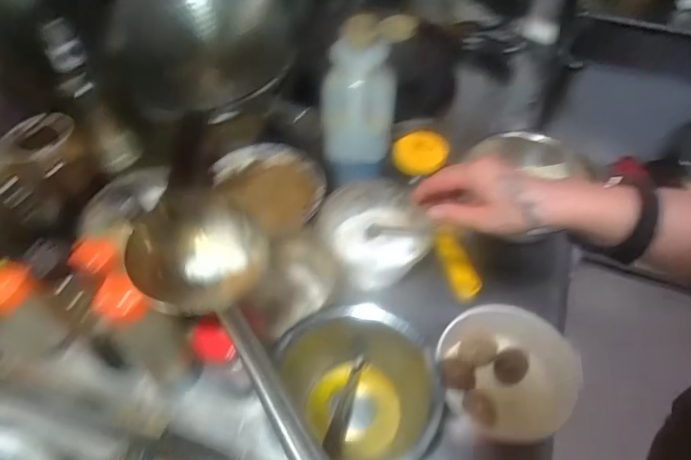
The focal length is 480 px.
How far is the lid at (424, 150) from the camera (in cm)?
70.4
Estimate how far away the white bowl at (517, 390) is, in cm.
59.1
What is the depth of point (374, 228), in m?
0.672
